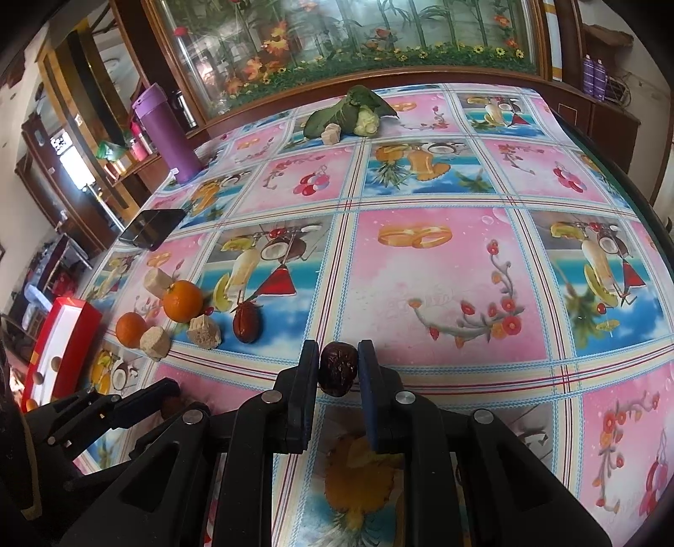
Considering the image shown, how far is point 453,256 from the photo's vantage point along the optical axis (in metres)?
0.160

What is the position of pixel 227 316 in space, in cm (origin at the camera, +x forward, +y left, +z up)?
(18.1, 8.0, -2.6)

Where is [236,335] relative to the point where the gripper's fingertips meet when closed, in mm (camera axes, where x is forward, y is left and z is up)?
(24, 63, 2)

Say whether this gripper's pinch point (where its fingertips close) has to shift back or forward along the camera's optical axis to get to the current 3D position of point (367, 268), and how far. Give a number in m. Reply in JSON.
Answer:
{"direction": "forward", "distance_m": 0.044}

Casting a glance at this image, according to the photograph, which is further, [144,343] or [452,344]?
[144,343]

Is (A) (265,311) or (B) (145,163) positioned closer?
(A) (265,311)

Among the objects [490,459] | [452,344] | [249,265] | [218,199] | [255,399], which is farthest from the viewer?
[218,199]

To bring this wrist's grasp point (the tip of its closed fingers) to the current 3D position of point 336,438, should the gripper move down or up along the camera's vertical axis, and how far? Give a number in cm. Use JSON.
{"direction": "down", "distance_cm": 4.2}

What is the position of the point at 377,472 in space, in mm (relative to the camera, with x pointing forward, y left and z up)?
(96, -20, -90)

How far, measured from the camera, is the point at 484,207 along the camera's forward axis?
18.0cm

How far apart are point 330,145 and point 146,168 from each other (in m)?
1.603

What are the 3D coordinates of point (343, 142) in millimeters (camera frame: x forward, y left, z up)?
(322, -12, 192)

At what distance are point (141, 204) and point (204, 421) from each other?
2346 millimetres

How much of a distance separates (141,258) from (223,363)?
0.254m

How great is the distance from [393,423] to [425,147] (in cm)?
29.1

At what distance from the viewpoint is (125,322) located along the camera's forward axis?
0.171 metres

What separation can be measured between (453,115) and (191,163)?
48.0 cm

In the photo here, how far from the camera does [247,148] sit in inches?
16.78

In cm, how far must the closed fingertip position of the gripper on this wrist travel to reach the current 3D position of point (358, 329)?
2.4

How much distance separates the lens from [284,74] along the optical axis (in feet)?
3.103

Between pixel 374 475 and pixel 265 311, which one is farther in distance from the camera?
pixel 265 311

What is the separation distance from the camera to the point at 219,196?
0.322 metres

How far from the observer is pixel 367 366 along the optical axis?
9.9 centimetres

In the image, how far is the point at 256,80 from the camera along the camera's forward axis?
96.4cm

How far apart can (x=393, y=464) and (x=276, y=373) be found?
0.083 m

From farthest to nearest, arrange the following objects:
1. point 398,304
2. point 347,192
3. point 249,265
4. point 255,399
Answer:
1. point 347,192
2. point 249,265
3. point 398,304
4. point 255,399

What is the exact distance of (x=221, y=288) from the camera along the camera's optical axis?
201 millimetres
